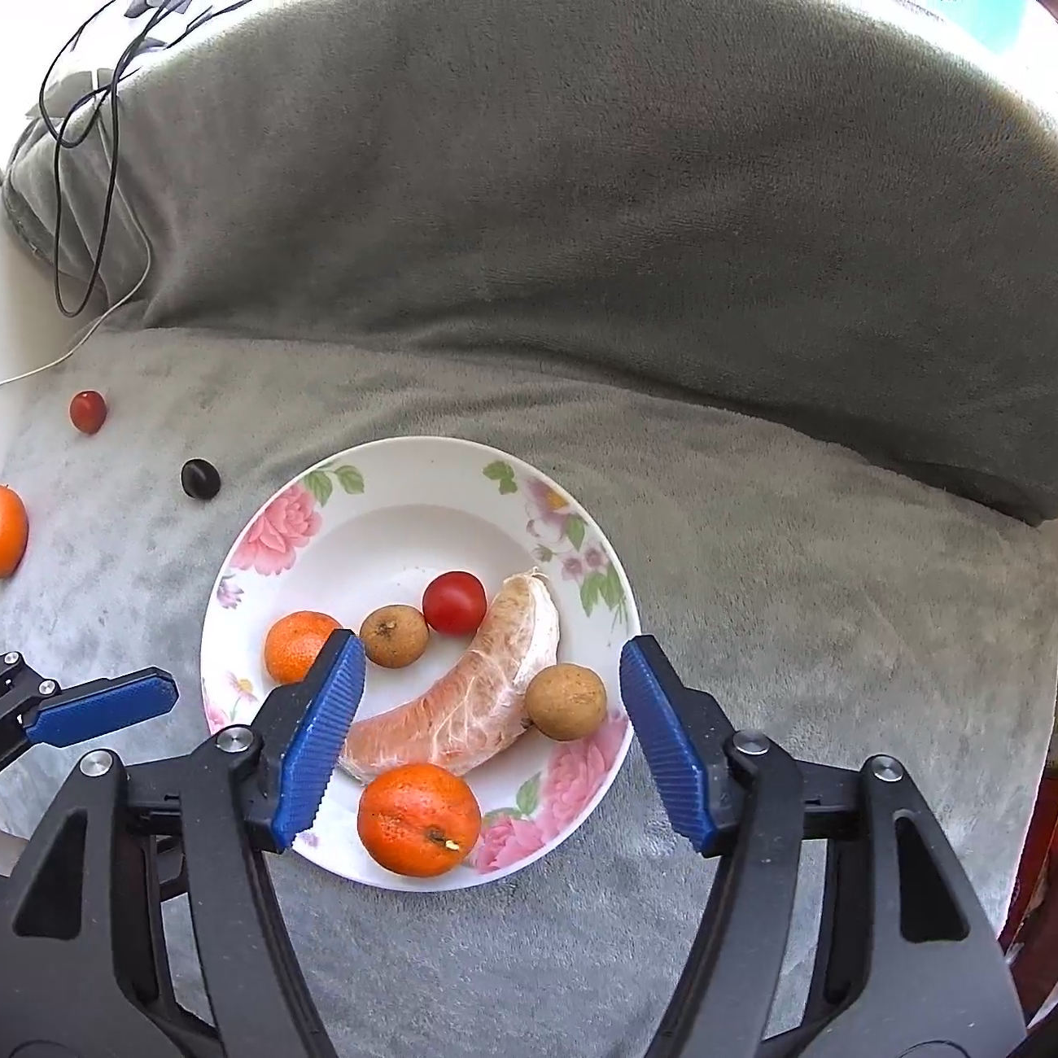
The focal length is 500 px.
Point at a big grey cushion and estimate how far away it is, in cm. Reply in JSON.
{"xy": [853, 608], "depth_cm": 17.5}
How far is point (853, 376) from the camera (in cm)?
17.0
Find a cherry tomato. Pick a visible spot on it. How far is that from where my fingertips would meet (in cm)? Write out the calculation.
Where the fingertips would meet: pixel (493, 651), depth: about 12.9 cm
Cherry tomato: pixel (455, 601), depth: about 18.6 cm
Ahead = object depth - fingertip depth = 18.6 - 12.9 = 5.7 cm
Right of the fingertips: about -1.4 cm
Down from the fingertips: about -0.4 cm
Total distance = sqrt(ahead^2 + right^2 + down^2) = sqrt(5.7^2 + (-1.4)^2 + (-0.4)^2) = 5.9 cm
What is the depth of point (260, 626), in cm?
20.0
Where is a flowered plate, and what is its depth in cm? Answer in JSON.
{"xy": [365, 526], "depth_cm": 21.3}
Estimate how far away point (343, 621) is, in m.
0.210
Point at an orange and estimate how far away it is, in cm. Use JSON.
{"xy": [419, 817], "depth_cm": 13.4}
